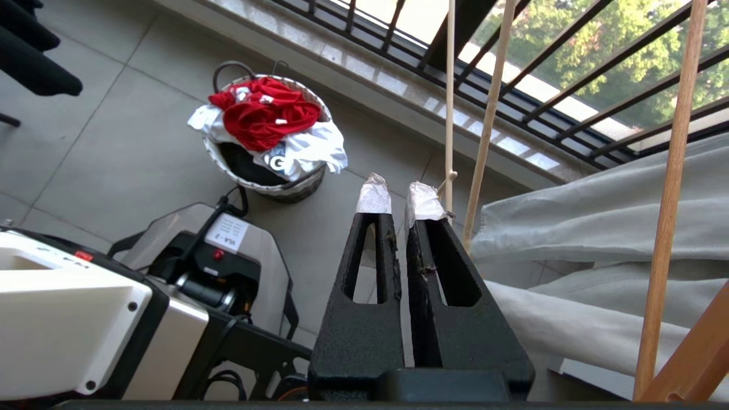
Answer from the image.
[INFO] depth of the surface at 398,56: 1.17 metres.
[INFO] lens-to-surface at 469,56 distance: 1.11 metres.
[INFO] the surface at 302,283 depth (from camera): 1.36 metres.
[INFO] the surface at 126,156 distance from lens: 1.34 metres.
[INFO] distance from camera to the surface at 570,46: 0.89 metres.
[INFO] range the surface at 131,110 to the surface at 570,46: 1.44 metres.
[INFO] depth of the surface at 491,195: 1.47 metres.
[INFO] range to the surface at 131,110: 1.36 metres.
